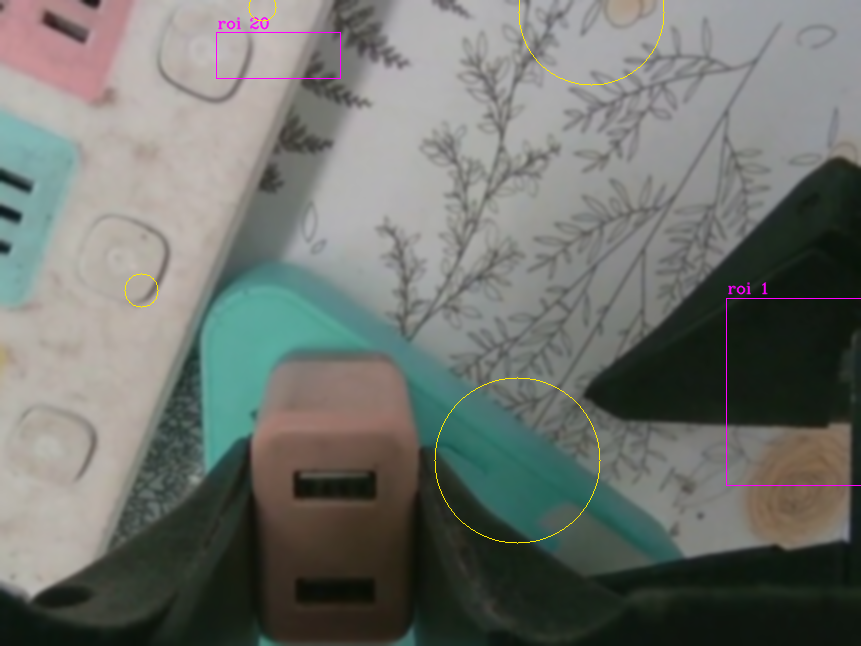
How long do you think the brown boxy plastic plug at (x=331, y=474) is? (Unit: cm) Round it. 5
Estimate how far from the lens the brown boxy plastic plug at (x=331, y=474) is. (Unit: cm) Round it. 12
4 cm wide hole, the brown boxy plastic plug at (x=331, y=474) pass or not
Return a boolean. True
